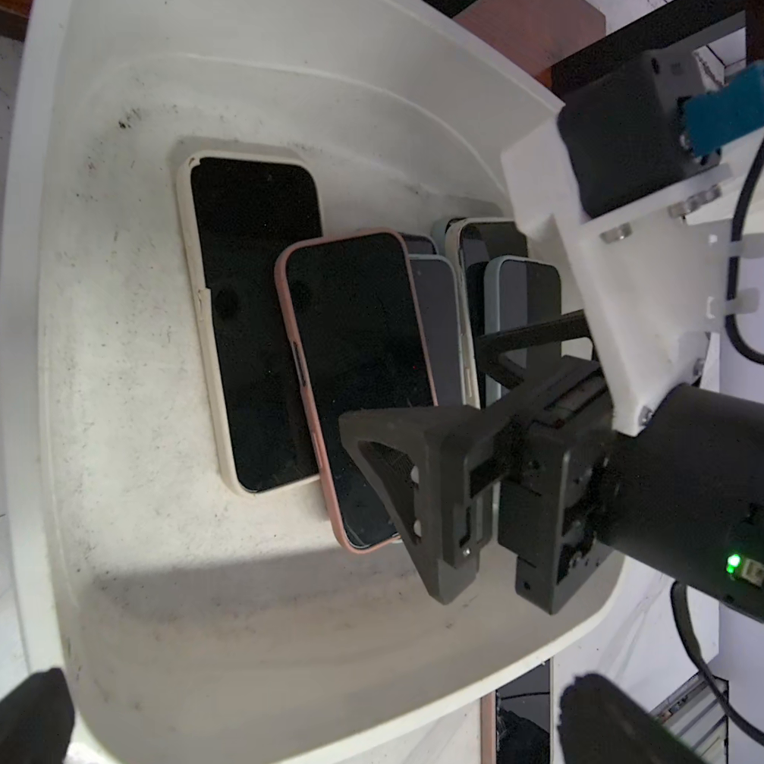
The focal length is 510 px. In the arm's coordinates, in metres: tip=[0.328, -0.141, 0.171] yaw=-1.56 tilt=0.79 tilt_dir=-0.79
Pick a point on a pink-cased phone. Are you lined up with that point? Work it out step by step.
Pink-cased phone: at (281, 265)
Spot straight below the gripper: (114, 554)
Gap right in the image ≈ 0.072 m
Gap up in the image ≈ 0.126 m
Image right, in the arm's axes = (cos(yaw), sin(yaw)) = (cos(-1.56), sin(-1.56)) = (0.011, -1.000)
Image up, in the arm's axes = (-sin(yaw), cos(yaw)) = (1.000, 0.011)
Move = gap right · image right + gap up · image up = 0.072 · (0.011, -1.000) + 0.126 · (1.000, 0.011) = (0.127, -0.071) m
Goal = tip + move = (0.328, -0.141) + (0.127, -0.071) = (0.455, -0.212) m
Length of the move = √(0.127² + (-0.071)²) = 0.145 m
Lined up (within 0.02 m)? 0.145 ≥ 0.02, so no
